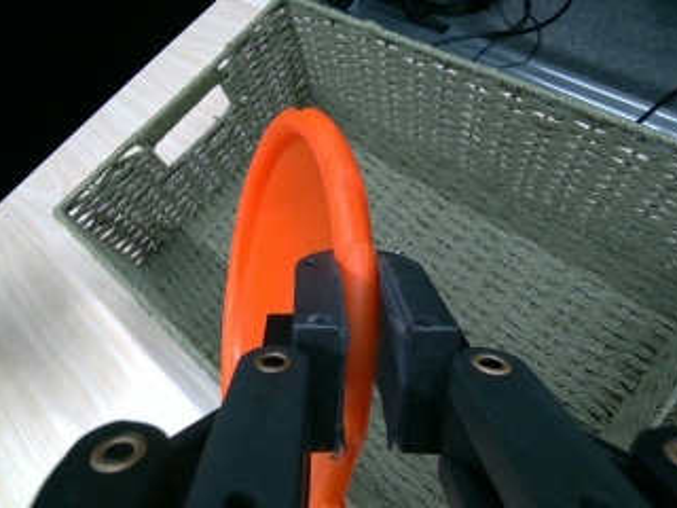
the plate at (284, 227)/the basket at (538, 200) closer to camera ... plate
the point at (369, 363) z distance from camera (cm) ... 8.8
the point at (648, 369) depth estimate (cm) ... 31.4
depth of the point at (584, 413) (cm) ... 31.3
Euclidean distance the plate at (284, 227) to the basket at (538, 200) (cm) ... 24.5
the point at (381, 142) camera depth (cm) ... 43.7
